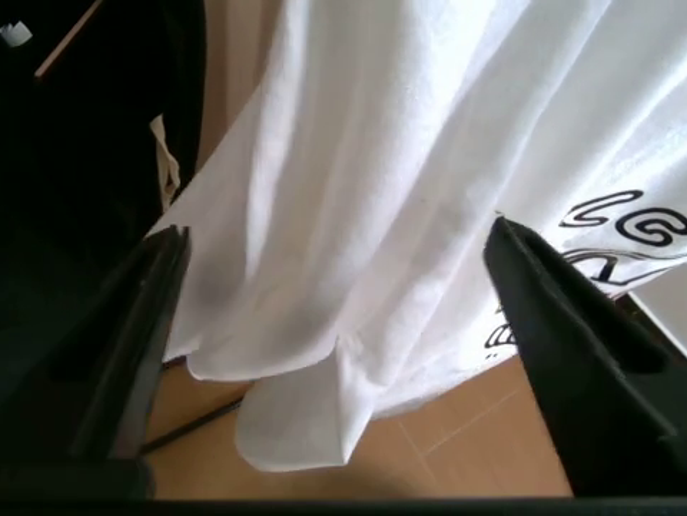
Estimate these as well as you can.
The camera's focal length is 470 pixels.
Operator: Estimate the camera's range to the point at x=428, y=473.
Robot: ~111.3 centimetres.
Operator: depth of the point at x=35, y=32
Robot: ~27.9 centimetres.
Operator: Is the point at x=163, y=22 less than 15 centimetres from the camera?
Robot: No.
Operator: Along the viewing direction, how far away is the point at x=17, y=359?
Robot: ~28.9 centimetres.
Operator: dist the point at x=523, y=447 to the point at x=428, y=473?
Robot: ~25.2 centimetres.
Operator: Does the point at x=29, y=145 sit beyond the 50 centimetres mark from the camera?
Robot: No.
